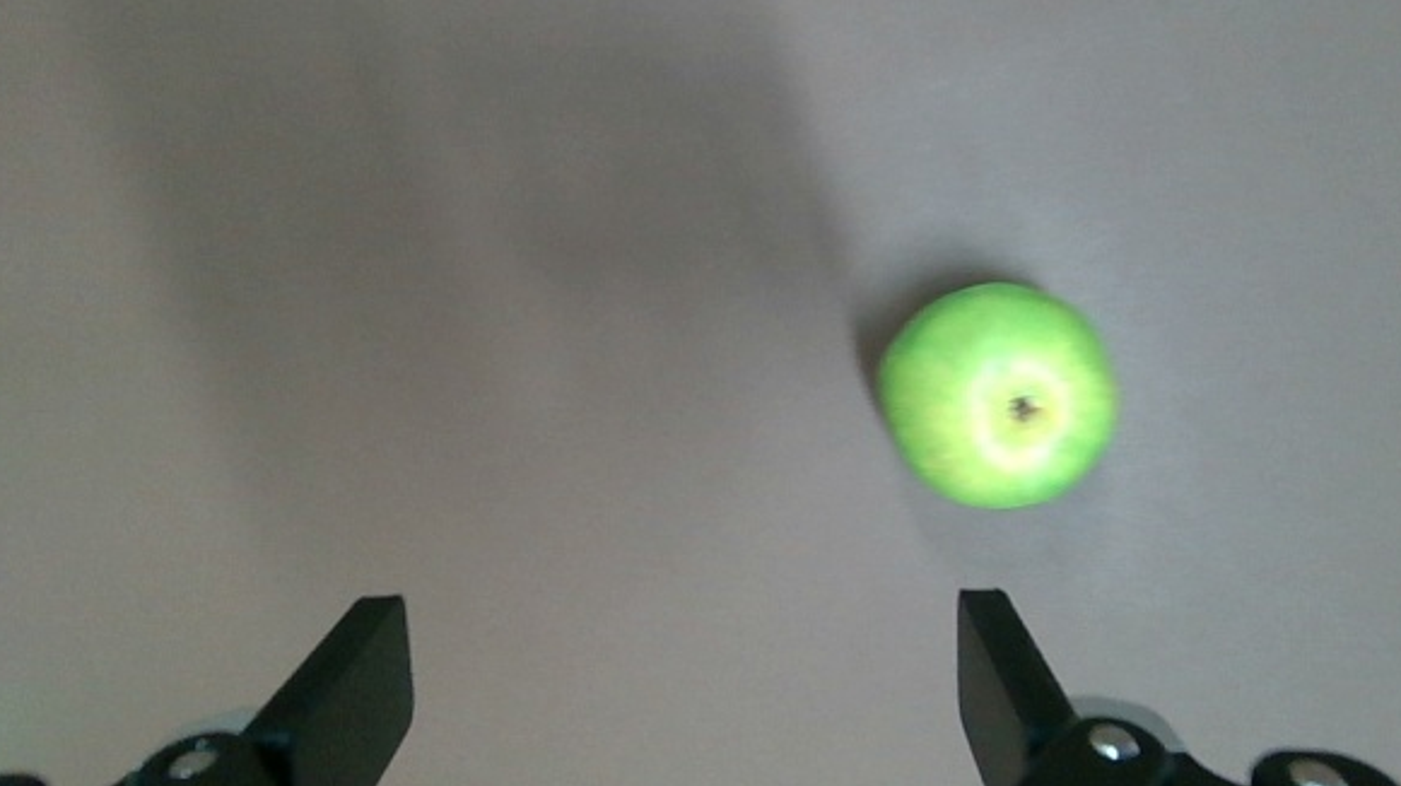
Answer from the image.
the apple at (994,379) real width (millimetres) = 73
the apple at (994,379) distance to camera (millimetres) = 294
